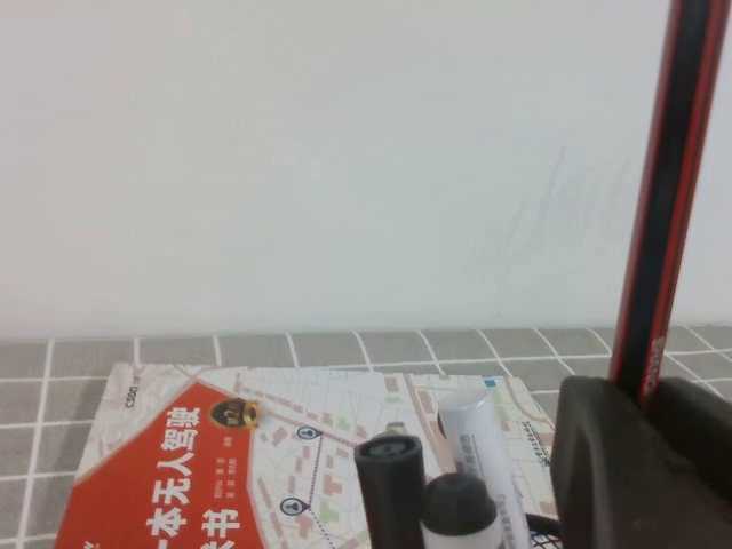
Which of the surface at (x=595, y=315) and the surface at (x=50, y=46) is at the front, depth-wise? The surface at (x=50, y=46).
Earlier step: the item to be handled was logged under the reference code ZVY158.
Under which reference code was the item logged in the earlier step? Reference code ZVY158
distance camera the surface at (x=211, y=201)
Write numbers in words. Sixteen inches.
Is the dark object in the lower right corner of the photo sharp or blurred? Blurred
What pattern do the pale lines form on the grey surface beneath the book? A grid of tiles
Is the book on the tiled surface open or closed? Closed
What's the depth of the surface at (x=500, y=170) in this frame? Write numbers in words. Eighteen inches.
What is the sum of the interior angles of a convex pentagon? The interior angles of a convex pentagon add up to 540 degrees.
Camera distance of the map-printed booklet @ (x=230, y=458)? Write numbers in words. Fourteen inches.
